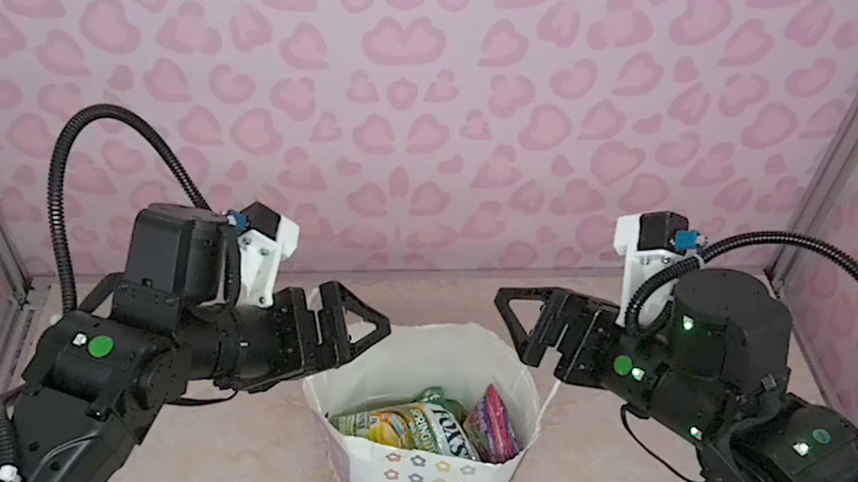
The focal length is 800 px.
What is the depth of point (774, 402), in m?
0.517
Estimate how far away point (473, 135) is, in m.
1.083
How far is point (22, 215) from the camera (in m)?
1.170
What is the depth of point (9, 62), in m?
0.982
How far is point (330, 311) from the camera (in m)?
0.606
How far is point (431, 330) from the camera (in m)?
0.819
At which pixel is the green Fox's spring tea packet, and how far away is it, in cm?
(438, 421), 84.2 cm
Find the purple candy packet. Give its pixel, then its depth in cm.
(492, 435), 79.5 cm
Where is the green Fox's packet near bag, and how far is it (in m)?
(417, 422), 0.843 m
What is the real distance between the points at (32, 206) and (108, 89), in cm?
24.2
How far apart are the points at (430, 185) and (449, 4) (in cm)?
26.2
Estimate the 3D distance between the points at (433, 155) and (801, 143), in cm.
50.7
